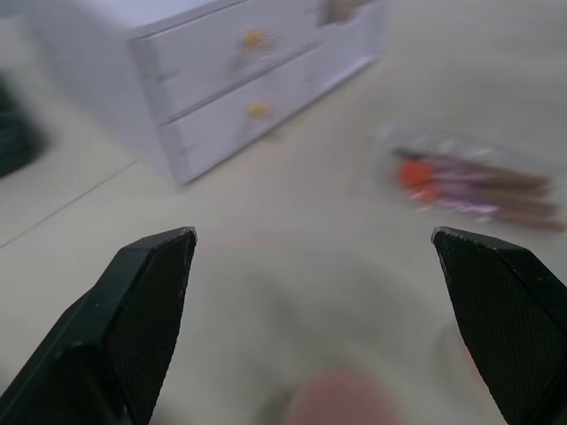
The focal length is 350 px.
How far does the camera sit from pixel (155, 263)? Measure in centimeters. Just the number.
7.3
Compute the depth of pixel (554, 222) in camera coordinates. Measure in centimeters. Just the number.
24.4
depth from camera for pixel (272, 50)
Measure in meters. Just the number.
0.260
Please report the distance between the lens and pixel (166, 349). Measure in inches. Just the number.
3.0
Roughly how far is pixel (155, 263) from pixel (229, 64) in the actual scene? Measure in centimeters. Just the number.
19.9
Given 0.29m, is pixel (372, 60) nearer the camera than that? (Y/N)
N.
